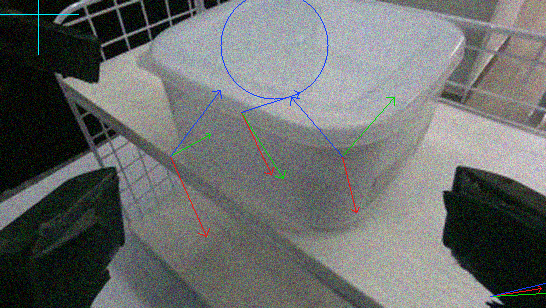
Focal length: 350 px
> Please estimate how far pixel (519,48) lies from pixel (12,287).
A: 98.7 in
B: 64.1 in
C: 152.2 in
A
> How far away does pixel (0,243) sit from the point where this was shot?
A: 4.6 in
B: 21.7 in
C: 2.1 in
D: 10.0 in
C
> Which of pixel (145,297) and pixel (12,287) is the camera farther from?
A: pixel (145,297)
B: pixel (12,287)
A
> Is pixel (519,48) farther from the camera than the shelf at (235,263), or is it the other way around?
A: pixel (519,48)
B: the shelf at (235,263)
A
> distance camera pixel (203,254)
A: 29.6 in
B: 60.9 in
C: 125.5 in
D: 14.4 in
D
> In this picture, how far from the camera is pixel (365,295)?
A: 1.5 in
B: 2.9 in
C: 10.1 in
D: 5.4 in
D
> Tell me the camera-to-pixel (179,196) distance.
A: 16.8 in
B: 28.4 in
A
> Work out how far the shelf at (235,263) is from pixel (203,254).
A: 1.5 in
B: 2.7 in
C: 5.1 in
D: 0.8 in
A
